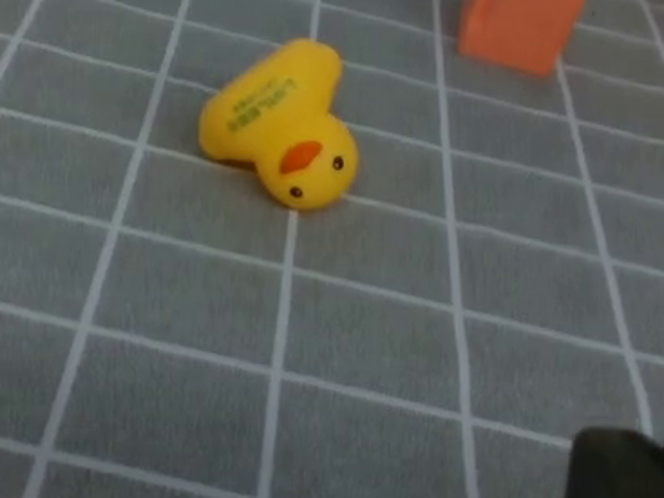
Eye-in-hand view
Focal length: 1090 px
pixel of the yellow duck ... (x=279, y=118)
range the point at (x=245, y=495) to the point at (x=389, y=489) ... 34 millimeters
